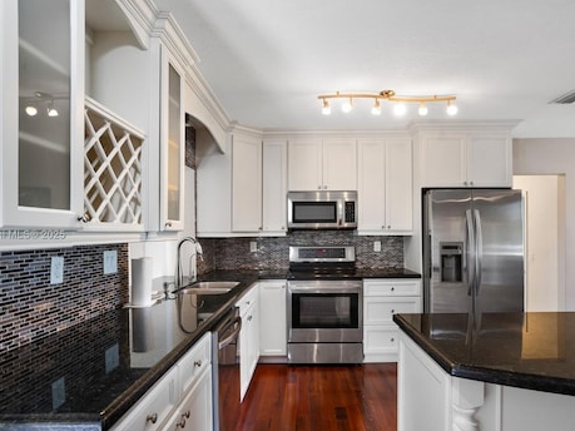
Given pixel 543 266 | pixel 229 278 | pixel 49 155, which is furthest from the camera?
pixel 543 266

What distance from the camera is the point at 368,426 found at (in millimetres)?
2263

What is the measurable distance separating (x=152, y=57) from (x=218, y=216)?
204cm

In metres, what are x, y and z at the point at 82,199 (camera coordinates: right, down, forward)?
(-0.63, -0.04, 1.13)

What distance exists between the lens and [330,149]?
3.80m

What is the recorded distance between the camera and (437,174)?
3.52m

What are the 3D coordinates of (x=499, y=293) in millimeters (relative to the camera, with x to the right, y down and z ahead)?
(2003, 742, 3180)

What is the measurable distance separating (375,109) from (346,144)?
1.04m

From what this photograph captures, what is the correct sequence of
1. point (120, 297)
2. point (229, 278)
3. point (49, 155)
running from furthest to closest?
point (229, 278), point (120, 297), point (49, 155)

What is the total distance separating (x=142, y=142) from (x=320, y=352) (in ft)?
8.44

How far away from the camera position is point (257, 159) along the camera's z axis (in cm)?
381

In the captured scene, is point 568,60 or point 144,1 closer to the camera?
point 144,1

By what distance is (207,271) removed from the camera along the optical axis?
374 cm

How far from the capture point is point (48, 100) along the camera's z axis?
103cm

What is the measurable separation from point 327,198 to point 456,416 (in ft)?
9.05

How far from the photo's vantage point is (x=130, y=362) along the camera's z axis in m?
1.14

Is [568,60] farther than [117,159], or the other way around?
[568,60]

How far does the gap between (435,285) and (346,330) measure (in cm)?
96

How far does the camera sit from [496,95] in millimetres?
2791

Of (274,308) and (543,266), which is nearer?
(274,308)

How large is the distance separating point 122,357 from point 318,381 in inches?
88.3

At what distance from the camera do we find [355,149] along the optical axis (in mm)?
3791

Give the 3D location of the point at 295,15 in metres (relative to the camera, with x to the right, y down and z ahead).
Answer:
(0.04, -0.98, 1.80)
